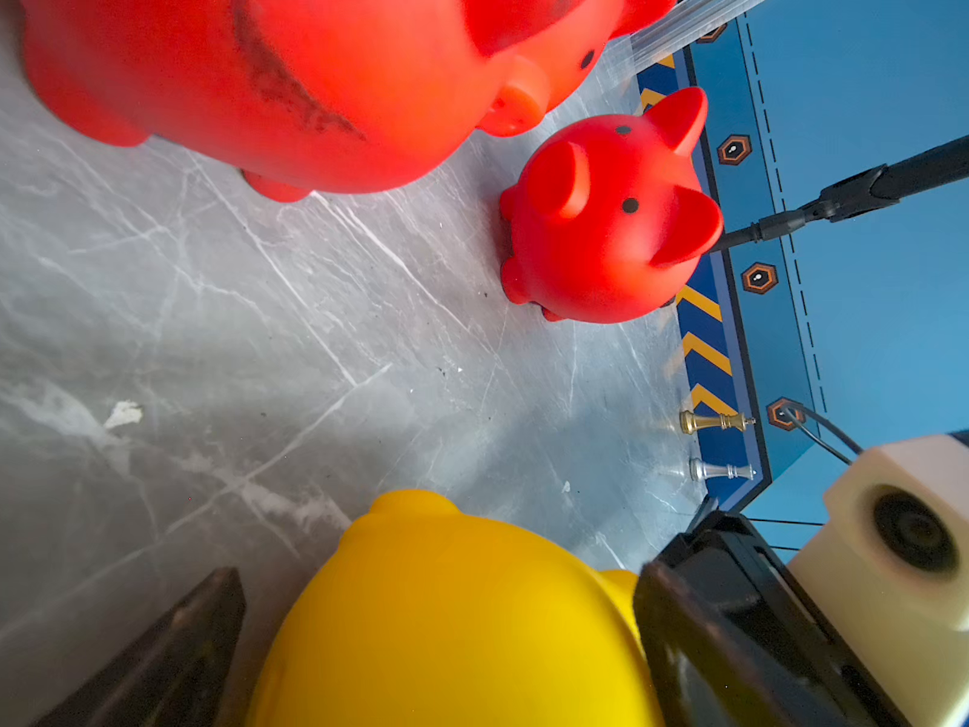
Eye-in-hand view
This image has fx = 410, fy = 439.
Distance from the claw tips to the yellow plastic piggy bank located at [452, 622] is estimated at 1.7 cm.
